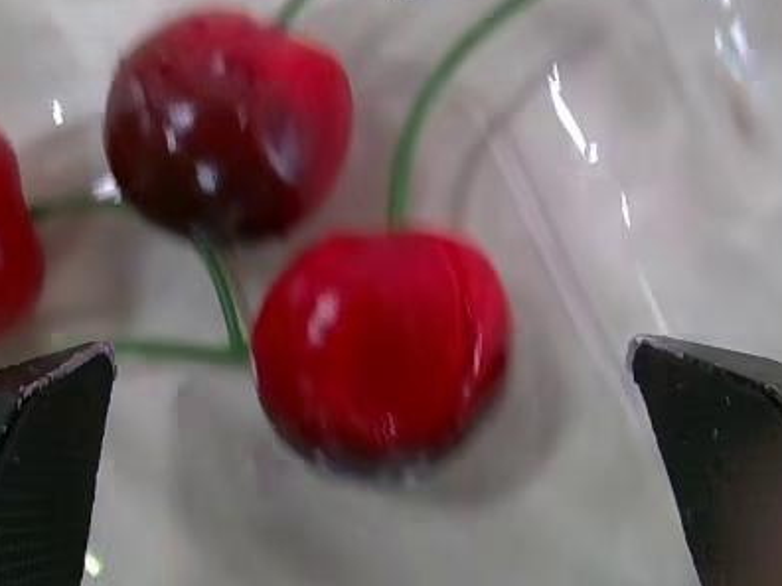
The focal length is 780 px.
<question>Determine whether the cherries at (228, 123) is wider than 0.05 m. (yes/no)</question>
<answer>no</answer>
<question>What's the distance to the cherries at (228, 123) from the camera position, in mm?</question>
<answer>94 mm</answer>
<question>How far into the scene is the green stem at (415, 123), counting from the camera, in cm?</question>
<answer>10.9 cm</answer>
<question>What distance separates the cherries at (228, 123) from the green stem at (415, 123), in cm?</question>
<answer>2.9 cm</answer>
